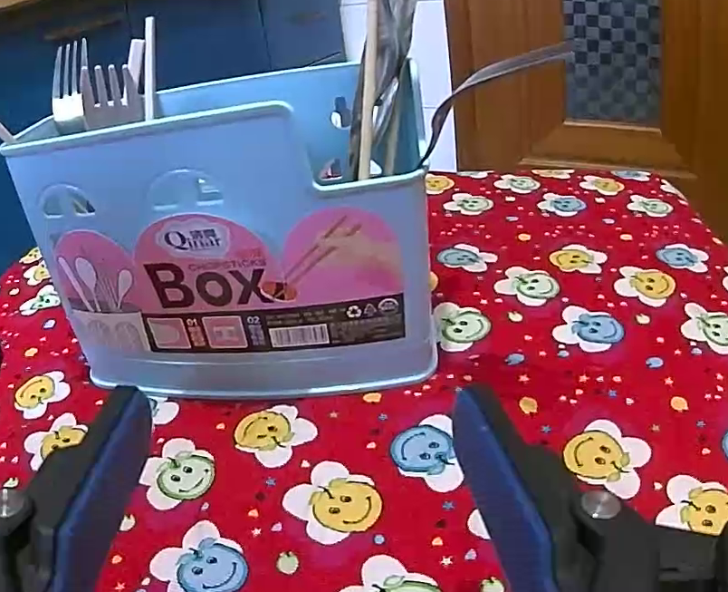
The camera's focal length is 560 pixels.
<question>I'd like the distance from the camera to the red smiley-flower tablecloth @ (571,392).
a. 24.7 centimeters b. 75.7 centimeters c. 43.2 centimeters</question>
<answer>a</answer>
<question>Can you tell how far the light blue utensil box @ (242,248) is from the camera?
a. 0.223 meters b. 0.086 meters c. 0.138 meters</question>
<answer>a</answer>
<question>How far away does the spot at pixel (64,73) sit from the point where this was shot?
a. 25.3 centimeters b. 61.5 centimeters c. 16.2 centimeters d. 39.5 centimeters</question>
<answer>a</answer>
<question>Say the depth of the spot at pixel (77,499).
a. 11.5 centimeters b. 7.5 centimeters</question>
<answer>b</answer>
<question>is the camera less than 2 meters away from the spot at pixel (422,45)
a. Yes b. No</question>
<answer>a</answer>
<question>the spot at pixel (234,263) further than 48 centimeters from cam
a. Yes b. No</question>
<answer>b</answer>
